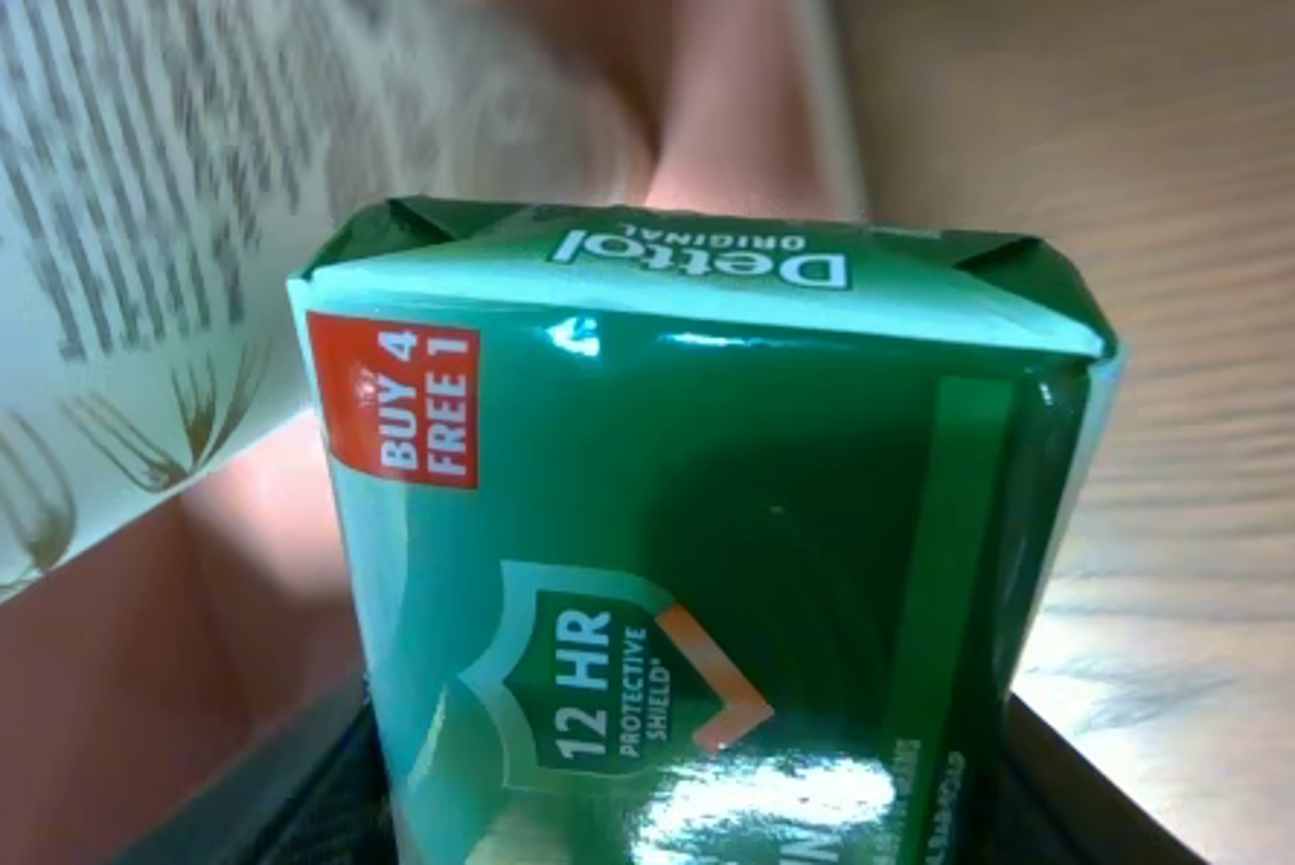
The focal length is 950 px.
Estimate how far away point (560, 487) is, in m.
0.062
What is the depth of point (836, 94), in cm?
19.9
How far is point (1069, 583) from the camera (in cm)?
21.1
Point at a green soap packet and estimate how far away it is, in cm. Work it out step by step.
Position in the image: (708, 435)
Endpoints: (347, 556), (1049, 556)
Span in the image = 1049 - 347 = 702 px
Real span ~ 4.8 cm
Distance from the camera = focal length * real span / span in the image = 950 * 4.8 / 702 = 6.5 cm
